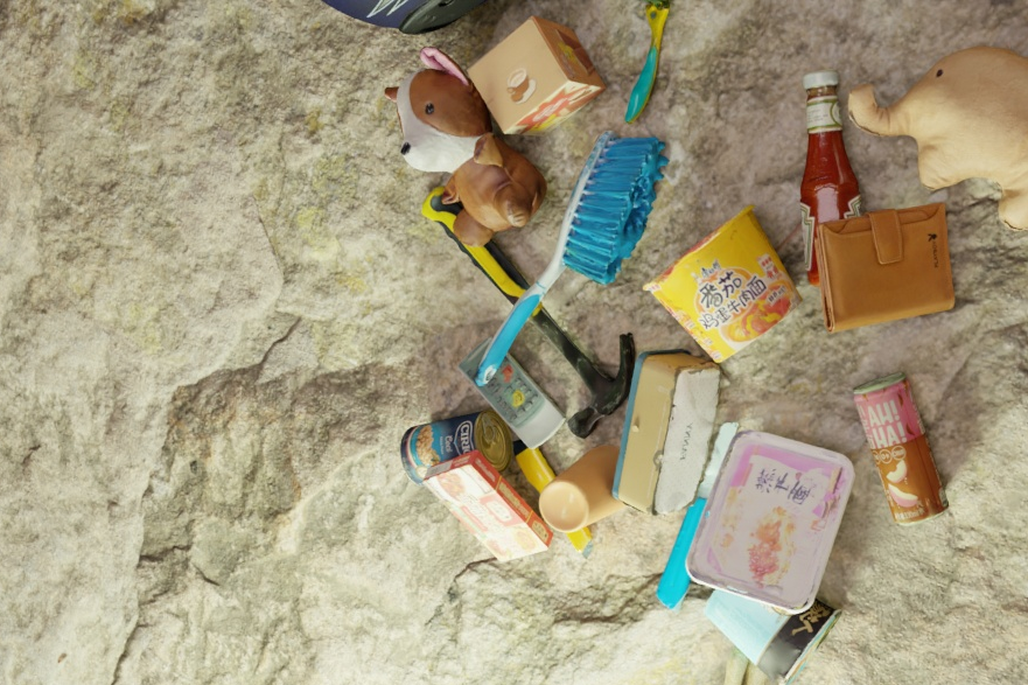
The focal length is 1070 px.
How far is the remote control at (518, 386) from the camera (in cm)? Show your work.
Edge pixels: (473, 349), (550, 438)
Physical size across the view ~ 13.6 cm
Size in pixels = sqrt((550 - 473)**2 + (438 - 349)**2) = 118 px
Distance = focal length * physical size / size in pixels = 1070 * 13.6 / 118 = 123.3 cm
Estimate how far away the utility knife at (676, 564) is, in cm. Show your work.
Edge pixels: (727, 422), (666, 607)
Physical size across the view ~ 21.7 cm
Size in pixels = sqrt((727 - 666)**2 + (607 - 422)**2) = 195 px
Distance = focal length * physical size / size in pixels = 1070 * 21.7 / 195 = 119.1 cm
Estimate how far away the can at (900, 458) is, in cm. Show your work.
Edge pixels: (877, 379), (923, 520)
Physical size across the view ~ 14.9 cm
Size in pixels = sqrt((923 - 877)**2 + (520 - 379)**2) = 148 px
Distance = focal length * physical size / size in pixels = 1070 * 14.9 / 148 = 107.7 cm
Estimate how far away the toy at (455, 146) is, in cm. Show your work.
Edge pixels: (407, 79), (521, 228)
Physical size across the view ~ 19.8 cm
Size in pixels = sqrt((521 - 407)**2 + (228 - 79)**2) = 188 px
Distance = focal length * physical size / size in pixels = 1070 * 19.8 / 188 = 112.7 cm
